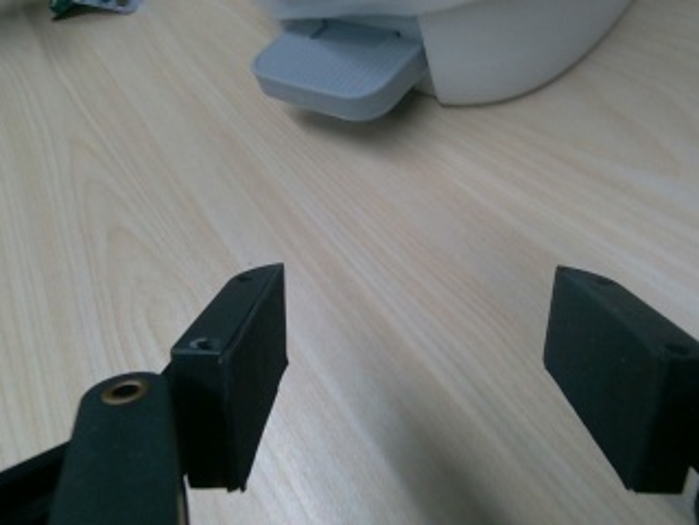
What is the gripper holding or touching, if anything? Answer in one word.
Nothing
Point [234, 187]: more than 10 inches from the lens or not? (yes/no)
no
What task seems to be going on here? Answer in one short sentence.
The robot may be reaching toward the pedal of a white bin, though the exact task isn't clear.
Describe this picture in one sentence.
Two black gripper fingers are spread apart over a pale wood-grain surface, with the base of a rounded white object with a grey pedal at the top and a small, partly visible item in the top left corner.
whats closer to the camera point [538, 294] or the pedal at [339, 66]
point [538, 294]
